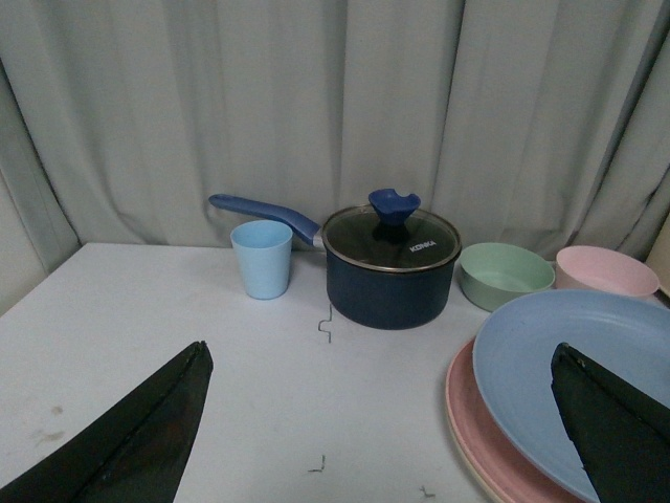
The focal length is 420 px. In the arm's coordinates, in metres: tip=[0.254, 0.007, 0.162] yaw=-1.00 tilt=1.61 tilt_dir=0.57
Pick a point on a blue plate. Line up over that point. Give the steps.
Blue plate: at (523, 362)
Spot straight below the gripper: below the image
Error right in the image ≈ 0.198 m
Error up in the image ≈ 0.253 m
Image right, in the arm's axes = (cos(yaw), sin(yaw)) = (cos(-1.00), sin(-1.00)) = (0.540, -0.841)
Image up, in the arm's axes = (-sin(yaw), cos(yaw)) = (0.841, 0.540)
Move = error right * image right + error up * image up = 0.198 * (0.540, -0.841) + 0.253 * (0.841, 0.540) = (0.320, -0.030) m
New position = tip + move = (0.254, 0.007) + (0.320, -0.030) = (0.574, -0.023) m
Distance to move = sqrt(0.320^2 + (-0.030)^2) = 0.321 m
Already lined up (within 0.02 m)? 0.321 >= 0.02, so no
